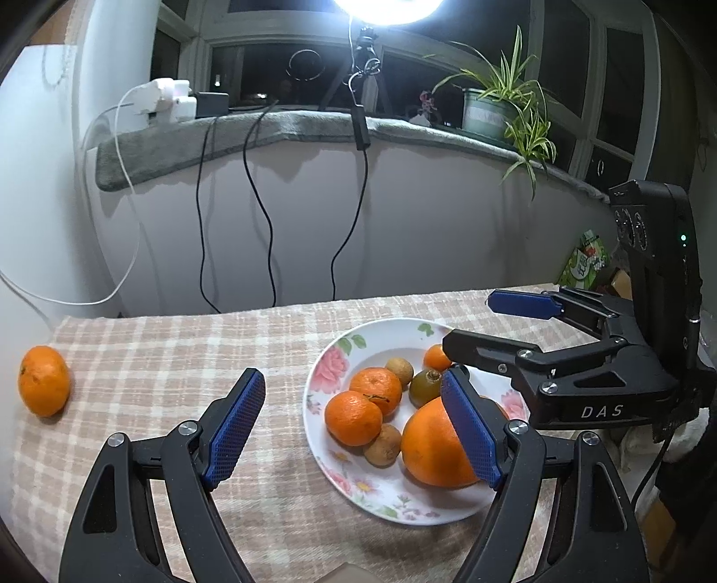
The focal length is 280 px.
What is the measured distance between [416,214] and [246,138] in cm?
30.4

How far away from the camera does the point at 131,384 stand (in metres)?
0.182

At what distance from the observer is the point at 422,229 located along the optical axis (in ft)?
1.582

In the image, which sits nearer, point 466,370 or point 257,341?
point 466,370

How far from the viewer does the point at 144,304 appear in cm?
41.6

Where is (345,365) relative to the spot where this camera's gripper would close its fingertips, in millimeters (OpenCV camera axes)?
(-6, 19, 84)

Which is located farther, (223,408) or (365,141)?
(365,141)

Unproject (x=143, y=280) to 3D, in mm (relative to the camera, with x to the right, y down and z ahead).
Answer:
(-375, -32, 388)

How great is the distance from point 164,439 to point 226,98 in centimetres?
45.2

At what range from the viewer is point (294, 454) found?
17.2 cm

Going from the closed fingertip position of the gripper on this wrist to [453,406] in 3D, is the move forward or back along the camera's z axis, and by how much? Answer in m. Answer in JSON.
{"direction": "back", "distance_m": 0.033}

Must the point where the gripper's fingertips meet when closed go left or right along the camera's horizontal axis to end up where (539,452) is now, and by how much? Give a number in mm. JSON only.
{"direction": "right", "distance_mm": 53}

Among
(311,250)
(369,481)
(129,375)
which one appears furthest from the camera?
(311,250)

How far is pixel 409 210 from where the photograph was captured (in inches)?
17.71

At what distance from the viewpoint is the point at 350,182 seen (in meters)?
0.394

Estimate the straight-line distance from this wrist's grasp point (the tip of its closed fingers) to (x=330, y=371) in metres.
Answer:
0.077

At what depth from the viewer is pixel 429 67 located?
2.693ft

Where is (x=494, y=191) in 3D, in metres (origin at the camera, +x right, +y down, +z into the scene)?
(0.278, -0.209, 0.462)

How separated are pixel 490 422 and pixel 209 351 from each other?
235mm

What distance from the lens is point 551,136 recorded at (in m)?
1.135

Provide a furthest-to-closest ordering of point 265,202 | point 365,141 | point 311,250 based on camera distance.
point 311,250
point 265,202
point 365,141

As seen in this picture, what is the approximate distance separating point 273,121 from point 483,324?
374 mm

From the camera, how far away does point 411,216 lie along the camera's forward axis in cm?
45.9

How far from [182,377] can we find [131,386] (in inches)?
2.21

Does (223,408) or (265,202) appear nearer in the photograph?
(223,408)

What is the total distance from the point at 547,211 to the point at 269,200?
0.623 metres

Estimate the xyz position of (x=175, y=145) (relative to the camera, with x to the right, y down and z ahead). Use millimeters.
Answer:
(-244, -209, 276)
